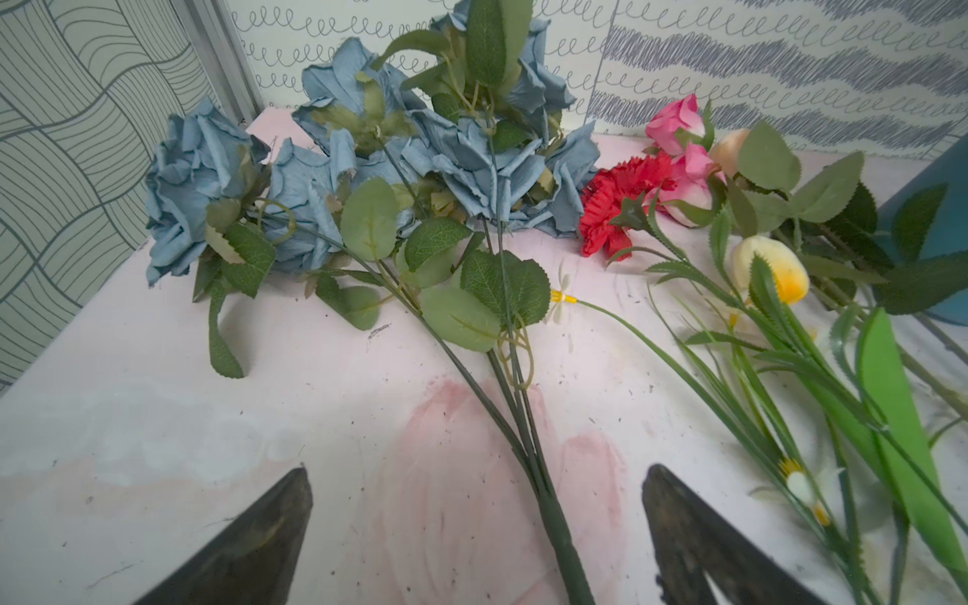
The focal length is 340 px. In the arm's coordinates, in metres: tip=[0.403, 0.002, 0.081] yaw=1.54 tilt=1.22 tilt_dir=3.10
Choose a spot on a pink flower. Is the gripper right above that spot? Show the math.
Pink flower: at (677, 116)
Going straight down, the gripper lands at: (470, 534)
Error right in the picture ≈ 0.183 m
Error up in the picture ≈ 0.294 m
Picture right, in the arm's axes = (cos(yaw), sin(yaw)) = (cos(1.54), sin(1.54)) = (0.031, 1.000)
Picture up, in the arm's axes = (-sin(yaw), cos(yaw)) = (-1.000, 0.031)
Move = error right · picture right + error up · picture up = 0.183 · (0.031, 1.000) + 0.294 · (-1.000, 0.031) = (-0.288, 0.192) m
Target = tip + move = (0.403, 0.002) + (-0.288, 0.192) = (0.115, 0.194) m
Length of the move = √((-0.288)² + 0.192²) = 0.346 m
Lined up (within 0.02 m)? 0.346 ≥ 0.02, so no
